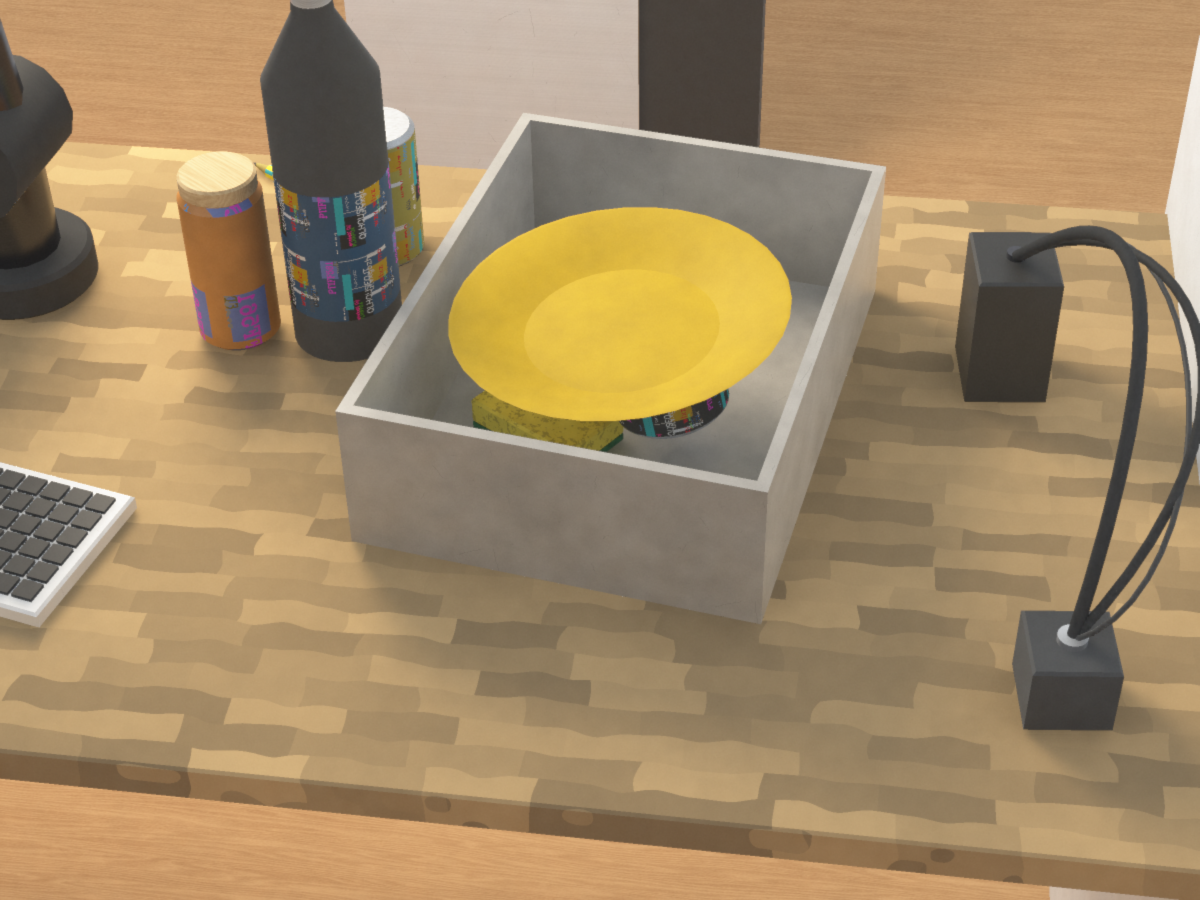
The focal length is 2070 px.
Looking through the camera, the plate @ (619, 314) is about 1.52 metres away.
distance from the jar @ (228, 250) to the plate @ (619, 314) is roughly 0.31 metres
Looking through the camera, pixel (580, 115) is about 3.09 metres away.
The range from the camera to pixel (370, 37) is 3.05 metres.
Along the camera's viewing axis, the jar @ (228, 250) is 1.58 metres out.
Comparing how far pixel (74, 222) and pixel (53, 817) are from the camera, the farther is pixel (53, 817).
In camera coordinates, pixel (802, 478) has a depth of 1.48 metres.
